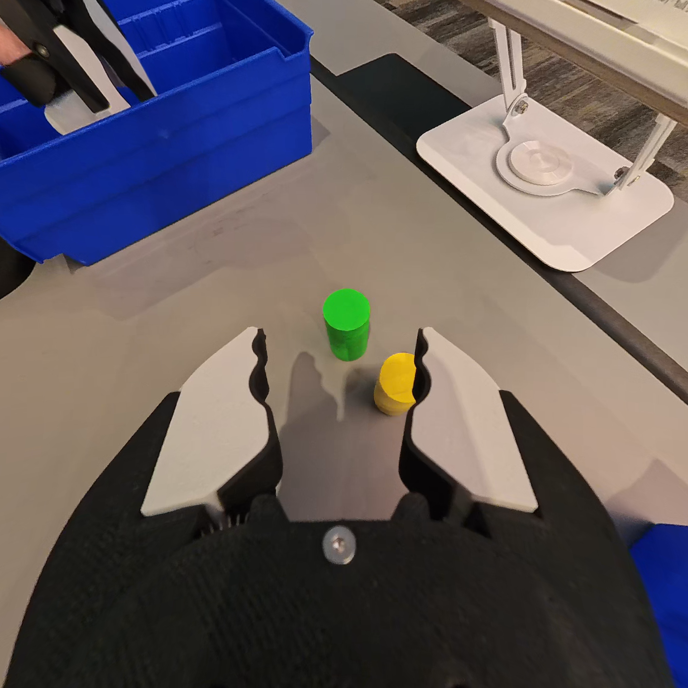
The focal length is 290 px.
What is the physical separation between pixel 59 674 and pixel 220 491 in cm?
2.9

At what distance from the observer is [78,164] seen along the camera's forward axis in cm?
21.3

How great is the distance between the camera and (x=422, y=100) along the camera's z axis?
0.359m

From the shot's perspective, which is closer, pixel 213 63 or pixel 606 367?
pixel 606 367

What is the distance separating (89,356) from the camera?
0.247m

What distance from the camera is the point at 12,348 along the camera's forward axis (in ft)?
0.828

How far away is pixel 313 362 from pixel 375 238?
13.9cm

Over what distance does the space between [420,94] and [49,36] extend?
1.175 feet

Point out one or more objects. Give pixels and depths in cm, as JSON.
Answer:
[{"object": "green cylinder", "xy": [347, 324], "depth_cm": 18.3}, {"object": "bin", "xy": [167, 167], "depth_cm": 25.2}, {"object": "grey table", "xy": [186, 335], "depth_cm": 25.2}, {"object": "shorter yellow cylinder", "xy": [395, 383], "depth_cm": 16.8}]

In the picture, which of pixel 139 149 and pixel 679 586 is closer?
pixel 679 586

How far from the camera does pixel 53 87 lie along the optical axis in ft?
0.665

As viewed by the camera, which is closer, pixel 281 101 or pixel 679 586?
pixel 679 586

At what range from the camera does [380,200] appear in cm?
30.1

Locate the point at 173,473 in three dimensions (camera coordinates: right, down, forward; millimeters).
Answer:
(-39, 30, 66)

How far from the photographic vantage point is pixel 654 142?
0.210 metres

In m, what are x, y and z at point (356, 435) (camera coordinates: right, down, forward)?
(0.010, 0.068, 0.216)

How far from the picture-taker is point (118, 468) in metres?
0.067

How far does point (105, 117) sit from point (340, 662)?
1.085 feet
